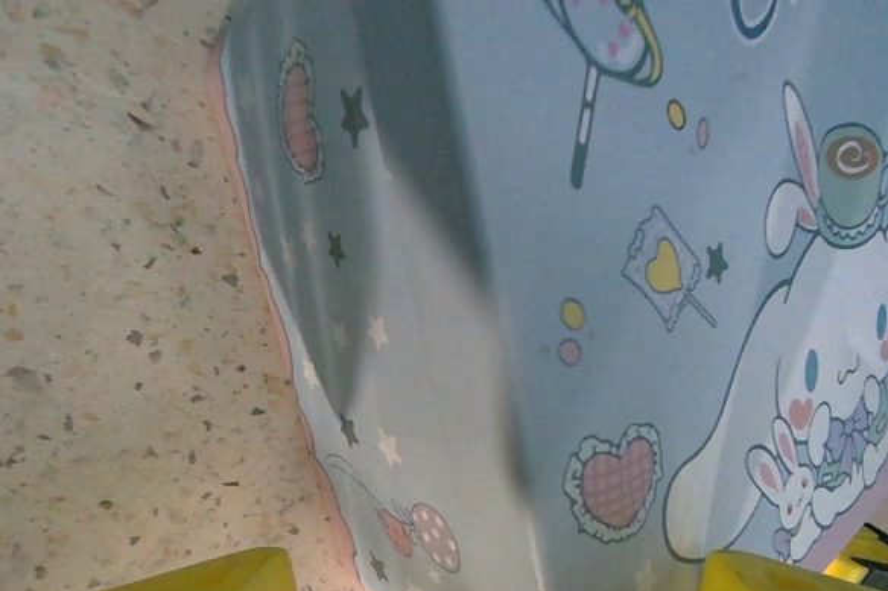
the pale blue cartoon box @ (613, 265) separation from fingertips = 53 millimeters
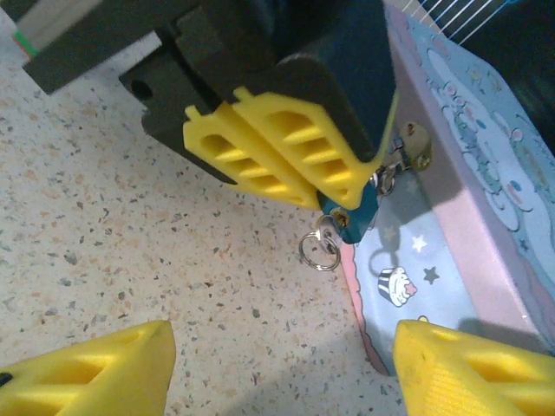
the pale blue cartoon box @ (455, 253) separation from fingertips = 71 millimeters
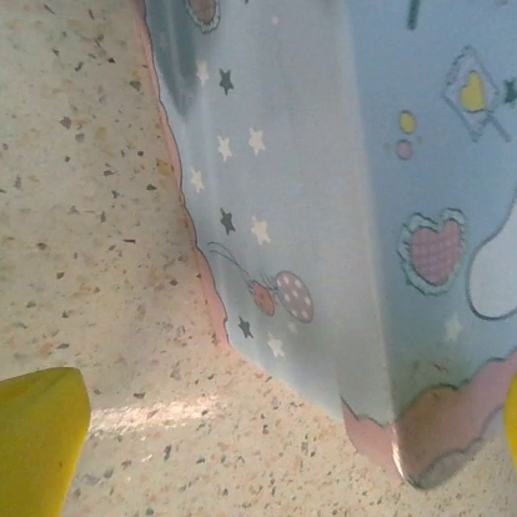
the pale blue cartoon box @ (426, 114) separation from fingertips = 57 millimeters
